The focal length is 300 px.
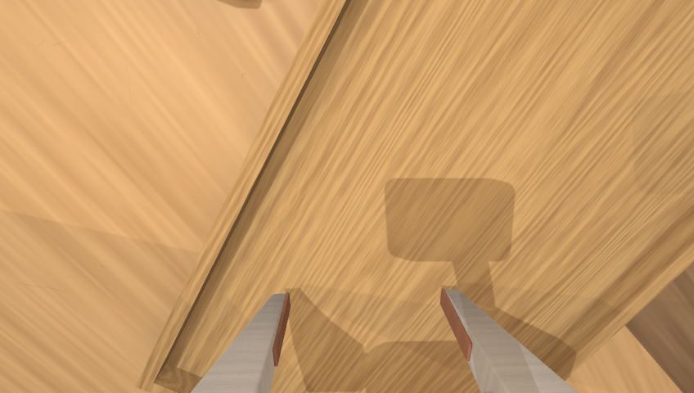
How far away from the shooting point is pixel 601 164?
11.8 centimetres

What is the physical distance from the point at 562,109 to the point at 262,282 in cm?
14.0

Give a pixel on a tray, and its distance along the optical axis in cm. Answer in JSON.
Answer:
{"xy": [451, 191], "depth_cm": 12.1}

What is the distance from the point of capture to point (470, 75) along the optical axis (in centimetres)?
10.7

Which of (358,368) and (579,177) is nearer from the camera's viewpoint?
(579,177)

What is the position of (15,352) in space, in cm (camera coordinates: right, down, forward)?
(-16.8, 7.9, 15.2)

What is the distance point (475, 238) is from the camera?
0.128 m

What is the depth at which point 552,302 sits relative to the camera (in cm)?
13.8

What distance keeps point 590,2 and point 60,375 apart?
0.937 feet

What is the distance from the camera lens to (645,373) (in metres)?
0.157

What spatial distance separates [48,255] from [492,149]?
19.6 cm

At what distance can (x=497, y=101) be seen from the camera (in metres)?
0.110

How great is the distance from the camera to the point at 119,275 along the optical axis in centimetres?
13.8

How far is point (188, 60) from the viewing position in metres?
0.109

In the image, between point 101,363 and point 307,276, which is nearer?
point 307,276

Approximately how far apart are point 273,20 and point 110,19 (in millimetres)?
57

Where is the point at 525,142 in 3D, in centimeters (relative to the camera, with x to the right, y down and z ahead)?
(6.9, -2.1, 11.5)
